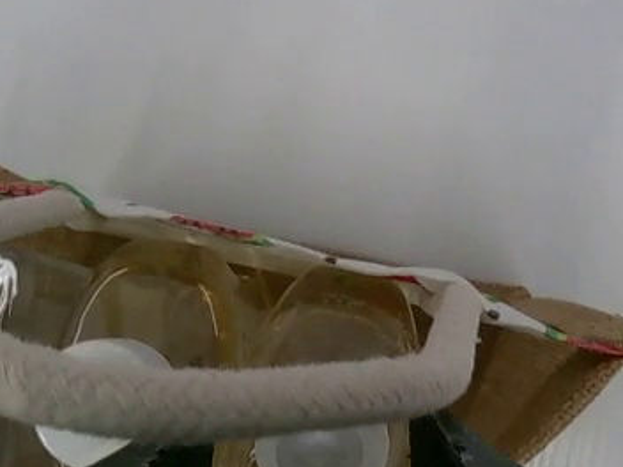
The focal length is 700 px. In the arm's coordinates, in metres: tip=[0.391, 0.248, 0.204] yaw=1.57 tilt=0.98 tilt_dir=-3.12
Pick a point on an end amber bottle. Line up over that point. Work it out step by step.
End amber bottle: pixel (326, 331)
Going straight down, the gripper lands at: (308, 404)
Error right in the image ≈ 0.003 m
Error up in the image ≈ 0.018 m
Image right, in the arm's axes = (cos(yaw), sin(yaw)) = (cos(1.57), sin(1.57)) = (0.001, 1.000)
Image up, in the arm's axes = (-sin(yaw), cos(yaw)) = (-1.000, 0.001)
Move = error right · image right + error up · image up = 0.003 · (0.001, 1.000) + 0.018 · (-1.000, 0.001) = (-0.018, 0.003) m
Target = tip + move = (0.391, 0.248) + (-0.018, 0.003) = (0.373, 0.251) m
Length of the move = √((-0.018)² + 0.003²) = 0.018 m
Already lined up (within 0.02 m)? 0.018 < 0.02, so yes
